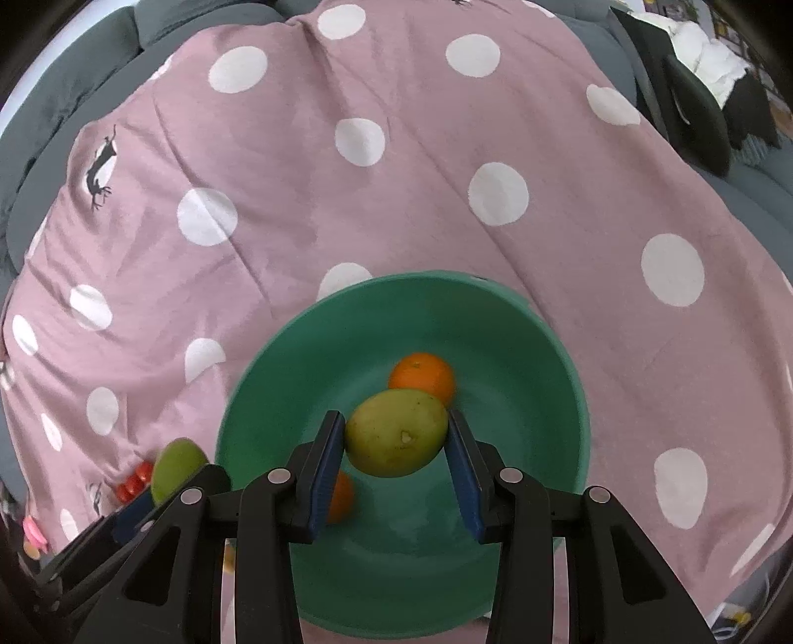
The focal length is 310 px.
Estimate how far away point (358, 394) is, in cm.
23.6
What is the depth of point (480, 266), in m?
0.29
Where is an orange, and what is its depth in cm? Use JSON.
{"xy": [422, 372], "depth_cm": 19.3}
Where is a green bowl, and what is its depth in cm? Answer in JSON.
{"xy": [403, 568], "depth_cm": 15.1}
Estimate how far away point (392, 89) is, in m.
0.27
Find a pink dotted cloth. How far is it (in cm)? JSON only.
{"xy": [287, 164], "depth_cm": 27.7}
